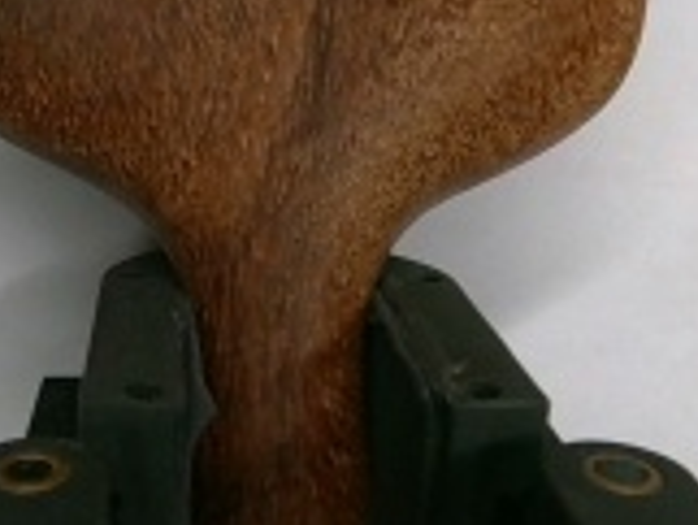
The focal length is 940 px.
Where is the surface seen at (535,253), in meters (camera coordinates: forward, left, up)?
(0.134, -0.025, 0.001)

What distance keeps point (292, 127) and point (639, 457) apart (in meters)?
0.04

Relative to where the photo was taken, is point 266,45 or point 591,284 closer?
point 266,45

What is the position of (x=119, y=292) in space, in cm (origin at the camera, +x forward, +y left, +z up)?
(9.0, 2.3, -0.3)

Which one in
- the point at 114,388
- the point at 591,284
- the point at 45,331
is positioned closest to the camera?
the point at 114,388

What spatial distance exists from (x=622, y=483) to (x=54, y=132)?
5.6cm

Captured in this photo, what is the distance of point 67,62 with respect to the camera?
81mm

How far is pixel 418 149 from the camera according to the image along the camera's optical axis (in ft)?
0.29

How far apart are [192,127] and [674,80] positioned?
0.287 ft

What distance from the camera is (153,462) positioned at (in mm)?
73

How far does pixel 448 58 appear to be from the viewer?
0.09 m

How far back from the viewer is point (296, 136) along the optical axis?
8.5 centimetres

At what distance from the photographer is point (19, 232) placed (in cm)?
11.5

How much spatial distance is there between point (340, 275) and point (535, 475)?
25mm

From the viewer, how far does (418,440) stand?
0.259ft

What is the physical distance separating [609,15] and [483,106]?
0.01 metres

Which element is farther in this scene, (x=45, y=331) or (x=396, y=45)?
(x=45, y=331)

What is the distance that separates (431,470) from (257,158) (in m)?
0.03

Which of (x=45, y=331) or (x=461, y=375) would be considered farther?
(x=45, y=331)

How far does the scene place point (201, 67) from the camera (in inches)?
3.29

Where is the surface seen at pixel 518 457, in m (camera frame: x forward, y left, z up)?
(0.078, -0.013, -0.016)

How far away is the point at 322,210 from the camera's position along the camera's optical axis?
8.7 centimetres

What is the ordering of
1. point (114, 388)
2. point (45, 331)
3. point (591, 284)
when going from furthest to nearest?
point (591, 284)
point (45, 331)
point (114, 388)
